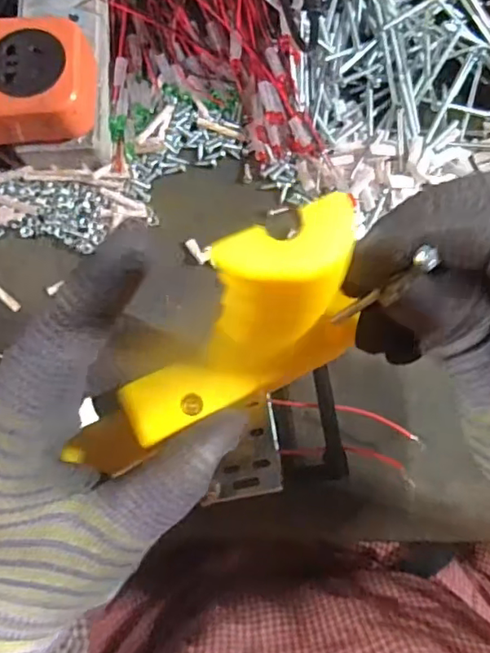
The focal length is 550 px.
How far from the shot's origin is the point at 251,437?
0.965 feet

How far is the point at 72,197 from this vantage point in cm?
33.8

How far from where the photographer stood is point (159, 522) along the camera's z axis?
7.42 inches

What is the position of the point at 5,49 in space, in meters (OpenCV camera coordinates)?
(-0.125, -0.147, 0.290)

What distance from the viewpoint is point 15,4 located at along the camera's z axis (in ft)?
1.096

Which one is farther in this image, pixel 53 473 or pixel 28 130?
pixel 28 130

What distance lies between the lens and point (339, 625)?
29.5cm

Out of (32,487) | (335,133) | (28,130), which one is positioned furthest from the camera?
(335,133)

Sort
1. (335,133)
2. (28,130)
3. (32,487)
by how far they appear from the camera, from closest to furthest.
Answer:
1. (32,487)
2. (28,130)
3. (335,133)

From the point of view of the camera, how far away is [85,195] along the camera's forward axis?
13.28 inches

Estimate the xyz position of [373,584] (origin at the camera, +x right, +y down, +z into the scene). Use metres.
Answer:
(0.078, 0.154, 0.342)

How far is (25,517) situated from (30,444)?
25 millimetres

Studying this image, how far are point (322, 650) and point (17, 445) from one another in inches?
8.00

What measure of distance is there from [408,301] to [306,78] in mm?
243

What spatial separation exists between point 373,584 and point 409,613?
4.3 cm

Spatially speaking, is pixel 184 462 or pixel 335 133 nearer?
pixel 184 462

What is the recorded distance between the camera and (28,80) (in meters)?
0.286

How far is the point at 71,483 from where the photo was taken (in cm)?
18.1

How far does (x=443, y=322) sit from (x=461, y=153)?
23.0 cm

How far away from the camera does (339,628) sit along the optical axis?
11.56 inches

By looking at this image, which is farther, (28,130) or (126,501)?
(28,130)

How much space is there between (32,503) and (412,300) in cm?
12.4

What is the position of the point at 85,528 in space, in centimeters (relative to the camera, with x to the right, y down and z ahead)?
(-4.9, 6.2, 18.2)
